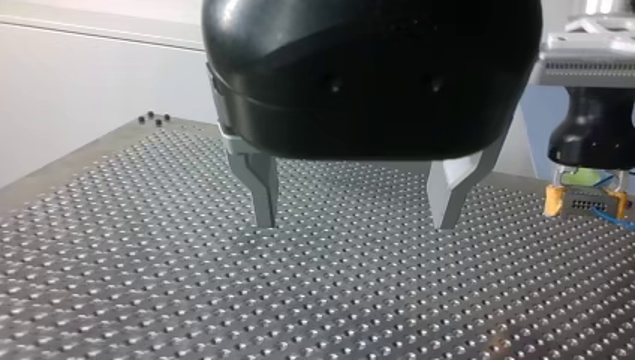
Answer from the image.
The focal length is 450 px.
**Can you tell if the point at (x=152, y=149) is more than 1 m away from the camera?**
No.

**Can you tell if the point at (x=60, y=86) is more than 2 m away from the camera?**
No.

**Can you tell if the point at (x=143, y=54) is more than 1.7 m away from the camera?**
No.

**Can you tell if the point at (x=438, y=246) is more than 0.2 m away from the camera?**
Yes.

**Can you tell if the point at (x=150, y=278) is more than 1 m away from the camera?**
No.

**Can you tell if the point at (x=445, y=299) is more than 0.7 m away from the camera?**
No.

